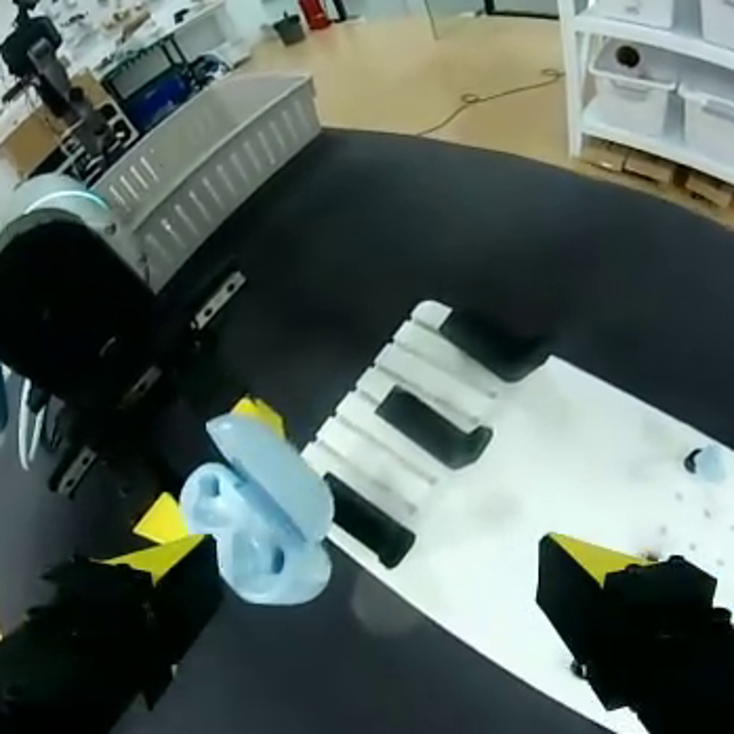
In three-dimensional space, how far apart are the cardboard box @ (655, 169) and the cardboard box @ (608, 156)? ~183 mm
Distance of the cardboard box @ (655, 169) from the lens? ~1245 mm
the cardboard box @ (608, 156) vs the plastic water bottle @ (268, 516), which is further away the cardboard box
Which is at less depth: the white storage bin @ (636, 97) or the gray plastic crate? the gray plastic crate
